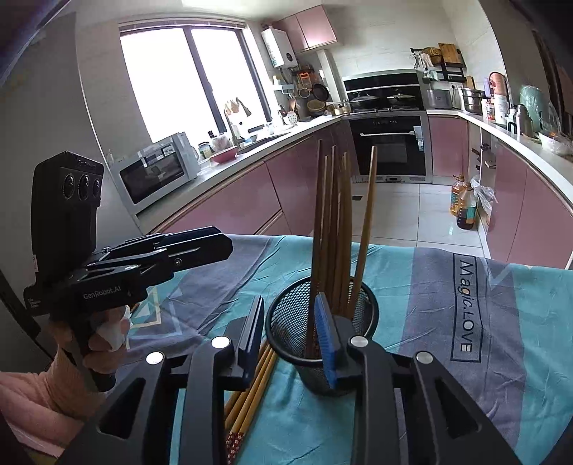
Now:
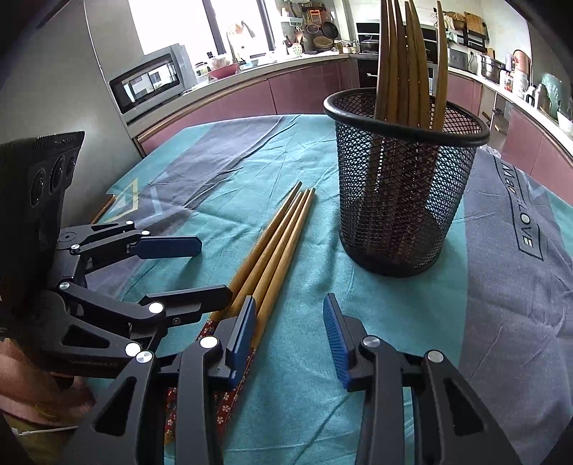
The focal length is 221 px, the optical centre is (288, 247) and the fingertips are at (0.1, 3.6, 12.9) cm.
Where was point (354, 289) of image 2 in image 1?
[301, 404]
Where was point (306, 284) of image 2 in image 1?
[274, 400]
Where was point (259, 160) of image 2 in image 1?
[250, 293]
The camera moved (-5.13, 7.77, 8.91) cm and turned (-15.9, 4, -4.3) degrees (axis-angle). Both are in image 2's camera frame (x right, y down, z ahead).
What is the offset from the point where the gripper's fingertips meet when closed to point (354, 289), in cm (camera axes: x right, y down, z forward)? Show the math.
Same point in image 1: (301, 404)
Lens distortion: large, but it mostly cancels out here
Without the rotation = (301, 404) rotated by (15.9, -4, 4.3) degrees = (277, 325)
Disparity in x = 277 - 354 = -77 px
Pixels from centre = 277 - 288 = -11 px
Depth = (focal length * move right - pixels from centre * move ahead) / disparity = (221 * (-5.13) - (-11) * 8.91) / (-77) = (-1133.73 - (-98.01)) / (-77) = -1035.72 / (-77) = 13.5 cm
Right of the camera ≈ 4.2 cm
Down from the camera ≈ 2.6 cm
Offset = (right, down, depth) - fingertips = (4.2, 2.6, 13.5) - (0.1, 3.6, 12.9) = (4.1, -1.0, 0.6) cm
Would closing now pinch that exact spot? maybe
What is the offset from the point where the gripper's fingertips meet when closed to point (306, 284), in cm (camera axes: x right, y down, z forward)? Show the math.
Same point in image 1: (274, 400)
Lens distortion: too large to triangulate
Depth by eye ≈ 14.0 cm
Right of the camera = (x - centre x) * depth / focal length = (306 - 288) * 14.0 / 221 = 1.1 cm
Down from the camera = (y - centre y) * depth / focal length = (284 - 247) * 14.0 / 221 = 2.3 cm
Offset = (right, down, depth) - fingertips = (1.1, 2.3, 14.0) - (0.1, 3.6, 12.9) = (1.0, -1.3, 1.1) cm
Would closing now pinch that exact spot? maybe
